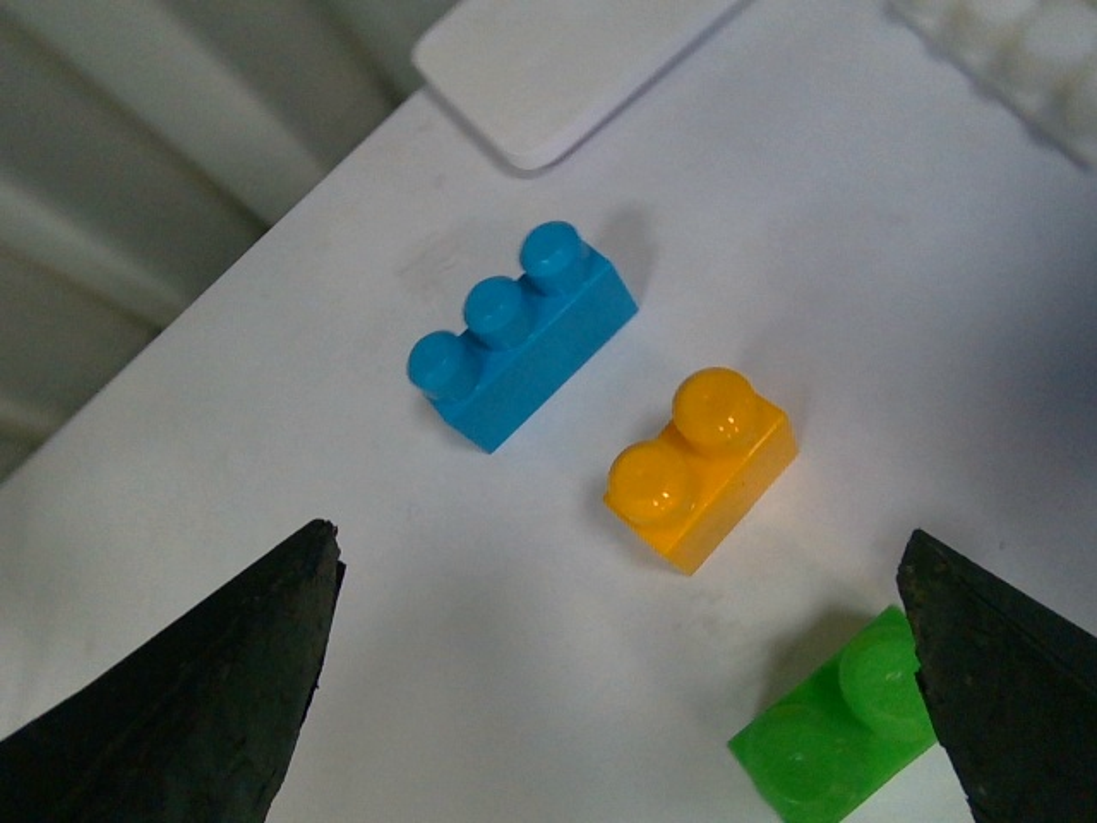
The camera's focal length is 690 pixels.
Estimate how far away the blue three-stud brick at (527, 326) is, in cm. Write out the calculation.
Actual size ≈ 9.7 cm
Opposite edges: (440, 412), (600, 255)
Size in the image = √((600 - 440)² + (412 - 255)²) = 224 px
Depth = focal length · actual size / size in the image = 690 · 9.7 / 224 = 29.9 cm
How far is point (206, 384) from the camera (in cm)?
45.5
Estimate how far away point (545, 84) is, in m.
0.391
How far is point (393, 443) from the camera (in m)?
0.360
